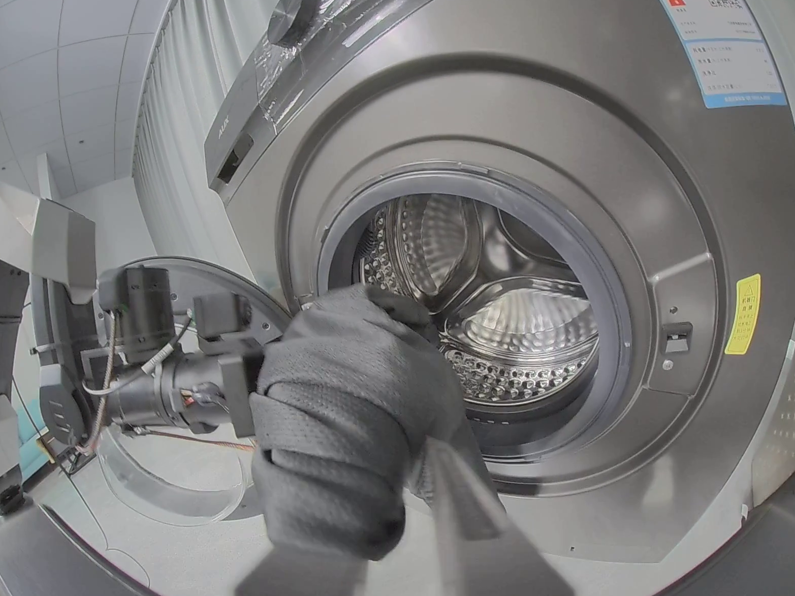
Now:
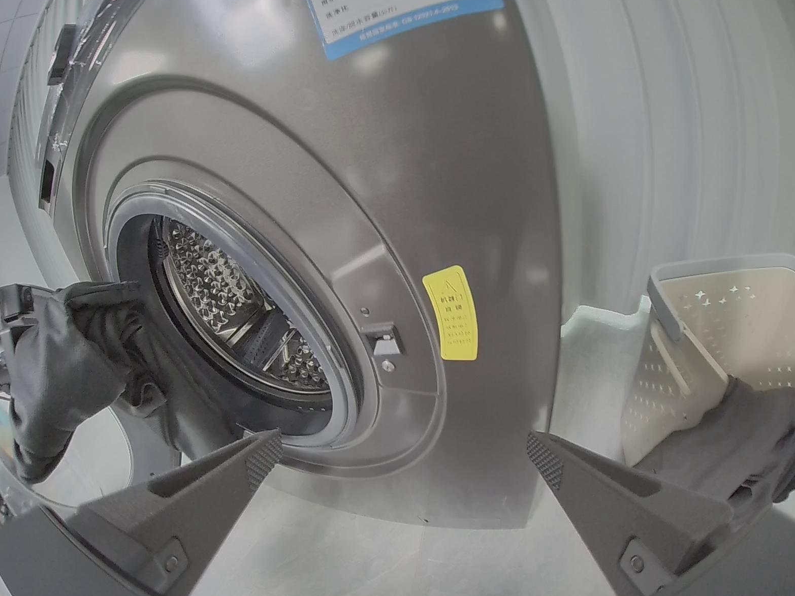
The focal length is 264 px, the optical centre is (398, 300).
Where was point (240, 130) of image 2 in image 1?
[610, 135]
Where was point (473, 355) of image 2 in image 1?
[744, 350]
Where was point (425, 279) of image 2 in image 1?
[739, 282]
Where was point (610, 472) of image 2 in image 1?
on the gripper
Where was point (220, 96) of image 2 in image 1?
[592, 99]
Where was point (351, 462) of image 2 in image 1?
[543, 477]
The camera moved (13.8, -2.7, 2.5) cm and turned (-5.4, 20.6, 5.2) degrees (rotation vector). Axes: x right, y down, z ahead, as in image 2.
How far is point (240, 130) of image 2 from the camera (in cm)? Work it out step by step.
In image 1: (610, 135)
Lens distortion: too large to triangulate
Depth ≈ 10.0 cm
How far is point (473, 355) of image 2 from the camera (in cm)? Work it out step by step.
In image 1: (744, 350)
Lens distortion: too large to triangulate
Depth ≈ 13.8 cm
